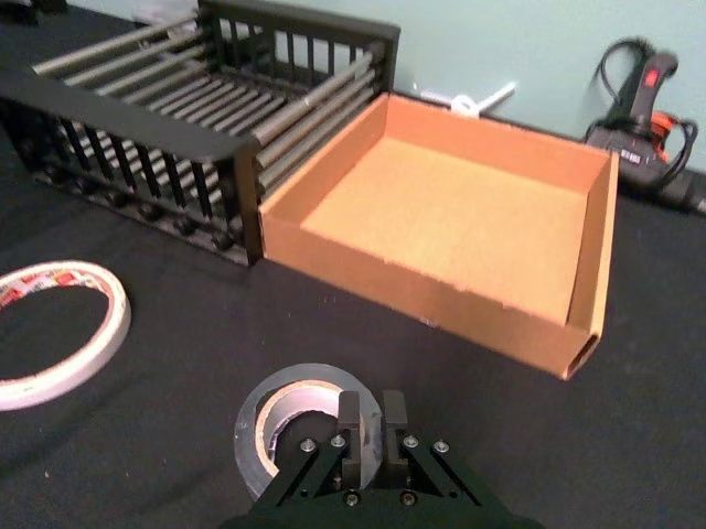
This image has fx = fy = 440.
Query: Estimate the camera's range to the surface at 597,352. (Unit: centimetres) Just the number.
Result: 25.2
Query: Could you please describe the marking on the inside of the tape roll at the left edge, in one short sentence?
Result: The inside of the roll has a red and white printed pattern.
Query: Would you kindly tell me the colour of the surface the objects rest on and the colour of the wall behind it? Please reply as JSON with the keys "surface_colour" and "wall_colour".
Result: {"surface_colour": "black", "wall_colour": "pale blue-green"}
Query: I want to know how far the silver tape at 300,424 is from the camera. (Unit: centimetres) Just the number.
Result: 20.5
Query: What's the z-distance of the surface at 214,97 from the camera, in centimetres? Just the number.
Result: 44.5
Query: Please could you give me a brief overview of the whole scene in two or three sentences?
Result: An open, empty cardboard box sits beside a rack with dark sides and metallic bars. Two rolls of tape lie nearer the camera, one of them just beyond the black gripper jaws. A black device with a cable and a red button is at the back right.
